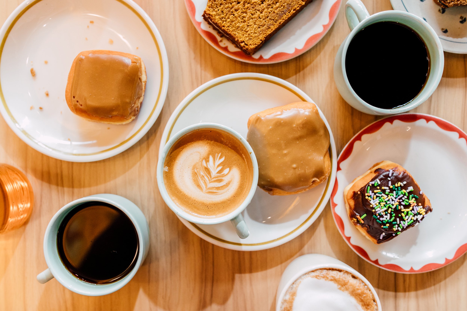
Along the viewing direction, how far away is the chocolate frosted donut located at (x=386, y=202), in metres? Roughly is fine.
0.33 metres
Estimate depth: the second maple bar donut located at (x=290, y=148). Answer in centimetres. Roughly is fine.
32 centimetres
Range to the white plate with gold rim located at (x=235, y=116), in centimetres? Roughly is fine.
35 centimetres
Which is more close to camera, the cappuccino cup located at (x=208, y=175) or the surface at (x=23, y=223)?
the cappuccino cup located at (x=208, y=175)
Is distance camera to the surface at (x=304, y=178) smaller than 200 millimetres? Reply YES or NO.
NO
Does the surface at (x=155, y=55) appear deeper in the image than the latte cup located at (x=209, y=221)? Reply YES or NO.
YES
